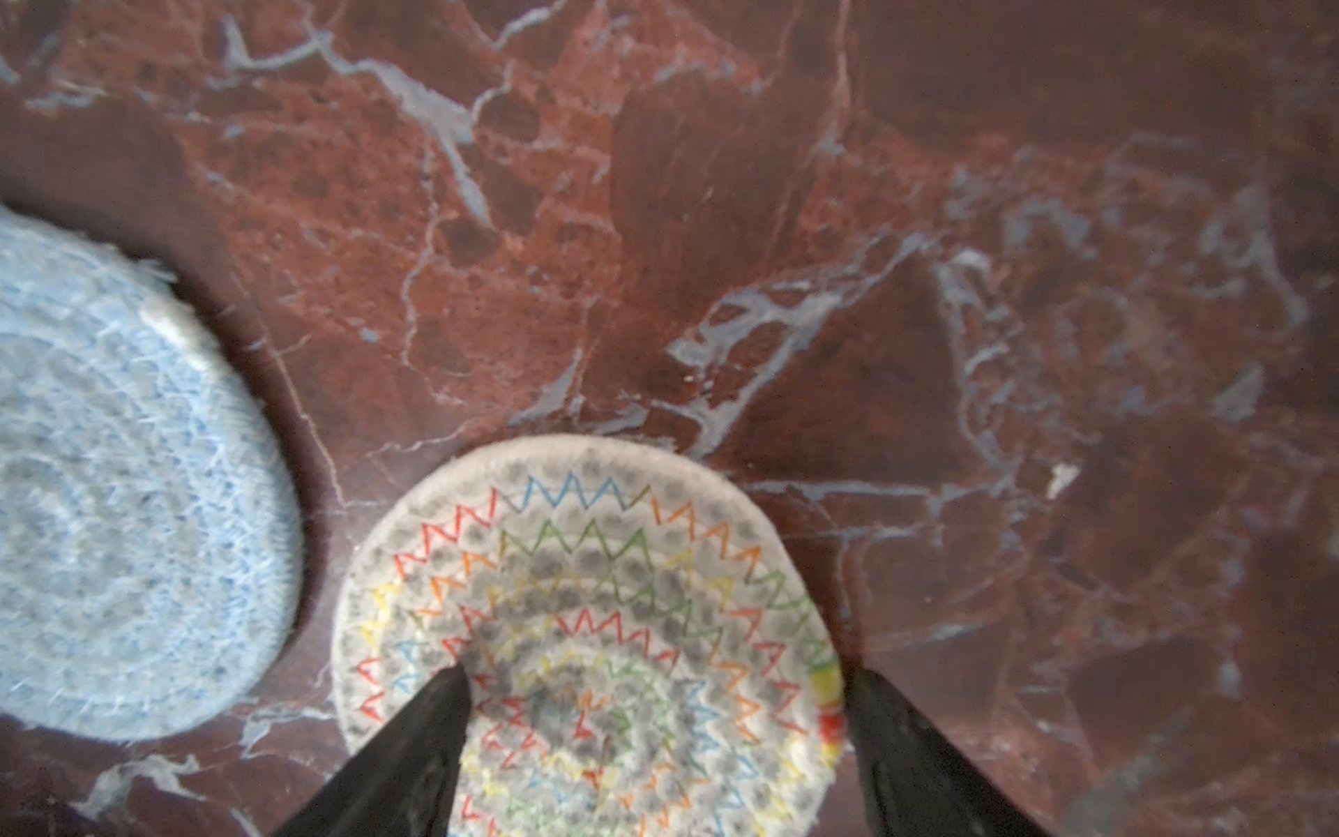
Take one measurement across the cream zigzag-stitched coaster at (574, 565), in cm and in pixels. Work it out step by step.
Real size ≈ 9.7 cm
Edge pixels: (334, 637), (827, 634)
Apparent size = √((827 − 334)² + (637 − 634)²) = 493 px
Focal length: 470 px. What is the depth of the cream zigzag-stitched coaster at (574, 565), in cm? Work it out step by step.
Distance from the camera = focal length × real size / apparent size = 470 × 9.7 / 493 = 9.2 cm
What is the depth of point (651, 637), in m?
0.090
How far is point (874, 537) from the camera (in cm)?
9.0
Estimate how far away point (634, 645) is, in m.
0.091
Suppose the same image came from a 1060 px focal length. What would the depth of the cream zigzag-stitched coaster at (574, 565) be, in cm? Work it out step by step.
Distance from the camera = focal length × real size / apparent size = 1060 × 9.7 / 493 = 20.9 cm
